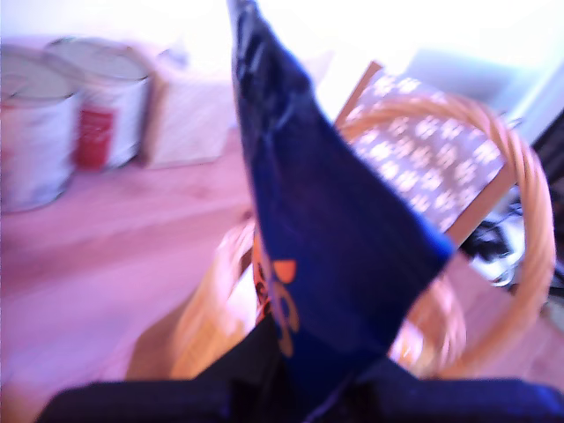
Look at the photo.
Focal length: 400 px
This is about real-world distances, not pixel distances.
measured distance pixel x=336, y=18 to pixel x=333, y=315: 75.2 centimetres
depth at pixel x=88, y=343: 31.7 centimetres
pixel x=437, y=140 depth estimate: 69.1 centimetres
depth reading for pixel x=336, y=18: 72.3 centimetres
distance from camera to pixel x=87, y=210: 42.8 centimetres
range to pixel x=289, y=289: 8.3 centimetres
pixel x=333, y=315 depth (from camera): 7.6 centimetres
